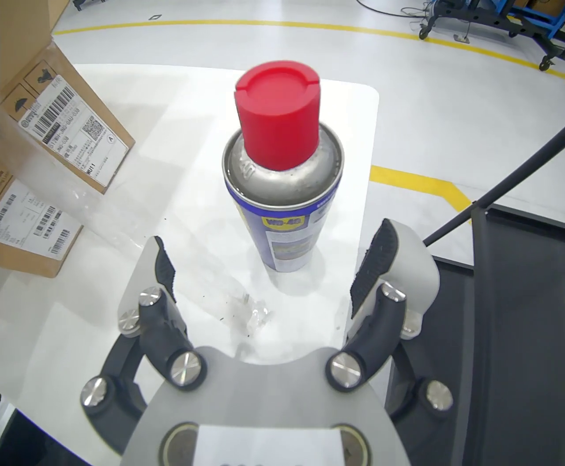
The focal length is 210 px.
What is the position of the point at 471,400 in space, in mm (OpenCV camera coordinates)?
(353, 310, 322)

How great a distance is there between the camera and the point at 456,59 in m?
1.380

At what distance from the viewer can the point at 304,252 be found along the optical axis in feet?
0.575

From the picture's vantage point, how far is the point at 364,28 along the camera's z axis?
1630 millimetres

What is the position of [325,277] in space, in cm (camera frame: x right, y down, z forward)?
(5.6, 5.7, 23.1)

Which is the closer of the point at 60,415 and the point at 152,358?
the point at 152,358

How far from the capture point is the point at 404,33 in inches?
61.61

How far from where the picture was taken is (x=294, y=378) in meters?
0.056

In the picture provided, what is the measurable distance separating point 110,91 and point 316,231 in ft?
1.723

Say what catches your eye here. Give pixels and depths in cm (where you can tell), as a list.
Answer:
- crumpled clear scrap [255,310]
- red cap [280,129]: 7.6 cm

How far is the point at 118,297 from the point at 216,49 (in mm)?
2141

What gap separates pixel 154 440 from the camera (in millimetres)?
44

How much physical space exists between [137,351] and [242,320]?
157 mm

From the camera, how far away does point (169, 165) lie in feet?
1.037

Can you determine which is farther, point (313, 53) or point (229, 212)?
point (313, 53)

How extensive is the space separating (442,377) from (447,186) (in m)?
0.836

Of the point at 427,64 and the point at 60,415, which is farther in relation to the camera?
the point at 427,64

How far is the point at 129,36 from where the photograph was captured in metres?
1.989
